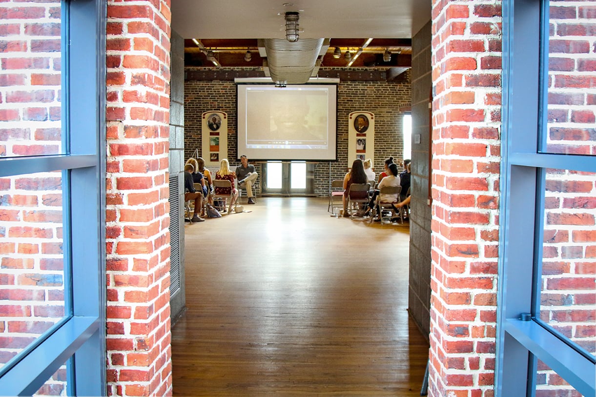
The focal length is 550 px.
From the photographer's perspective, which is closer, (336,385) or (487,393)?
(487,393)

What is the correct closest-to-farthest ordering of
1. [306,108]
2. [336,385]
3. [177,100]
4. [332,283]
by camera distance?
[336,385] < [177,100] < [332,283] < [306,108]

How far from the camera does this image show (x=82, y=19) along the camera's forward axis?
2.30 meters

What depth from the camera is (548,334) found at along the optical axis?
7.30 ft

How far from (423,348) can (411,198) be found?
1.57 metres

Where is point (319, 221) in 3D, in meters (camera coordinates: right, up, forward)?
(0.43, -0.46, 10.99)

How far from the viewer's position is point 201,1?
13.1 ft

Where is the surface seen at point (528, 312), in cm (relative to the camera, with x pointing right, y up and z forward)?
(100, -50, 240)

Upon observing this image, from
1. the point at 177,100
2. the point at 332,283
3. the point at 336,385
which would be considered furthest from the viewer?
the point at 332,283

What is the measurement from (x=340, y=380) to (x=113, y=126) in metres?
2.23

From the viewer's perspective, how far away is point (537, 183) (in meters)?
2.36

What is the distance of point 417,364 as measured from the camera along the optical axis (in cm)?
394

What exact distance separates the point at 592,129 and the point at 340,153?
13.4 meters

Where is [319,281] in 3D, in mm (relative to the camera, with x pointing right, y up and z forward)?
(249, -937, 6250)

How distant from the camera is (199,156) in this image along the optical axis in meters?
15.8

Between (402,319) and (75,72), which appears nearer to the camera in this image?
(75,72)

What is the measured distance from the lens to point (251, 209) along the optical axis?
13.0 m

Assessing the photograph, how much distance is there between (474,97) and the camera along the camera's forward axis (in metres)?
2.45

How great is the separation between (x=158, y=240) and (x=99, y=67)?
85cm

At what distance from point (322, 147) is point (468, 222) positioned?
13242 millimetres

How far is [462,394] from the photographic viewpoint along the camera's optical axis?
99.6 inches

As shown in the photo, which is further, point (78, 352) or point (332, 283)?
point (332, 283)

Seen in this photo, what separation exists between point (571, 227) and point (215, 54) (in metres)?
11.0
